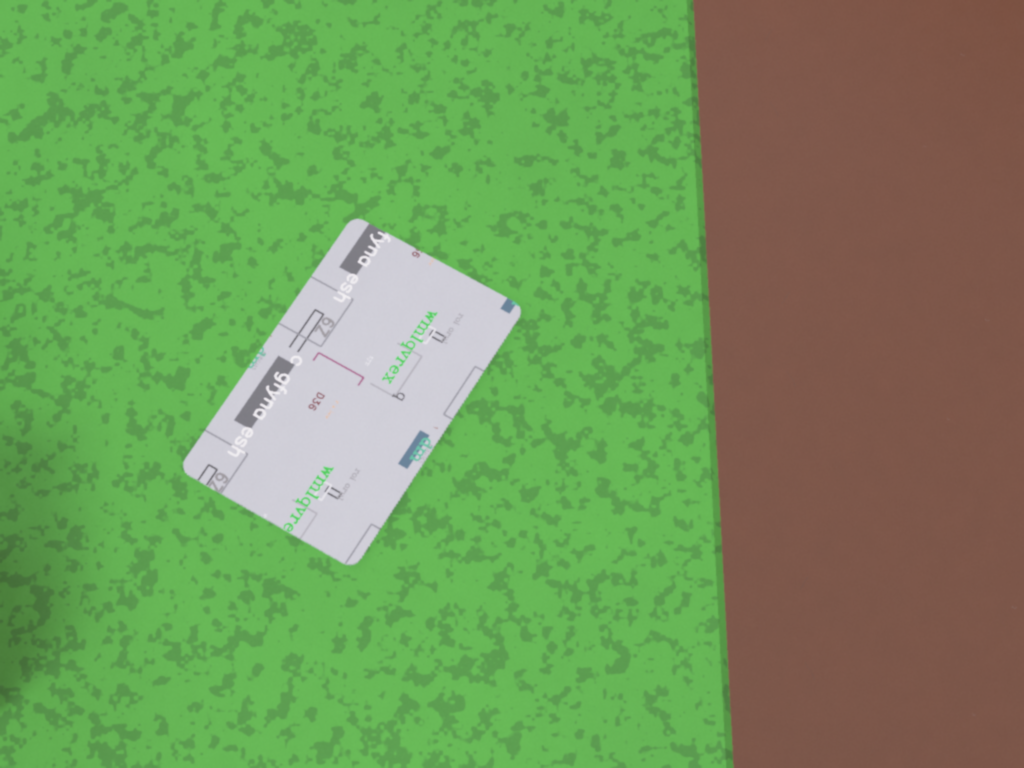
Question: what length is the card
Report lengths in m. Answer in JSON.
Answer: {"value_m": 0.086}

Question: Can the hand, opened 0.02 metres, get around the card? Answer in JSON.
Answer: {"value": false}

